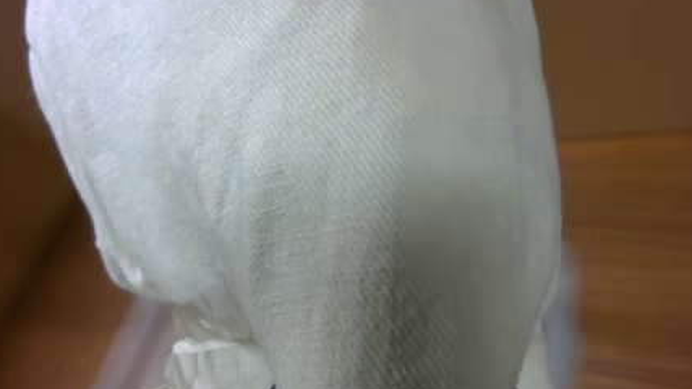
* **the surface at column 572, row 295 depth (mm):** 432
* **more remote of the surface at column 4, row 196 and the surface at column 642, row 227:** surface at column 4, row 196
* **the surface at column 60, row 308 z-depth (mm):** 850
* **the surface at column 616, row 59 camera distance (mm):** 407
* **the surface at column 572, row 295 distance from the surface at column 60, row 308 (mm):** 760
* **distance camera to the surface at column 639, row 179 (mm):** 452
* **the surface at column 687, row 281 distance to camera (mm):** 388
